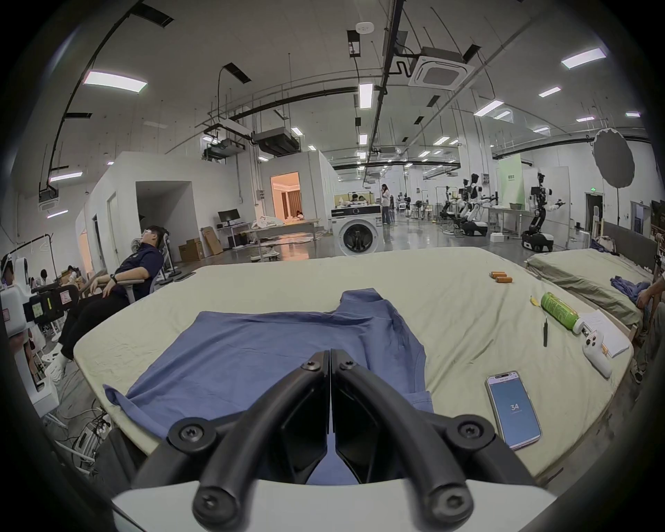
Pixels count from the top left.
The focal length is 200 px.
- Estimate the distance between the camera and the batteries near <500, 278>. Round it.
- Approx. 2 feet
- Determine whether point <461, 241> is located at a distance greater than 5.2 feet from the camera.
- Yes
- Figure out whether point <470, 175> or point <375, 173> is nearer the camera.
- Point <470, 175>
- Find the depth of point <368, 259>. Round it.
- Approx. 3 feet
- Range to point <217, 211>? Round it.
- Approx. 18 feet
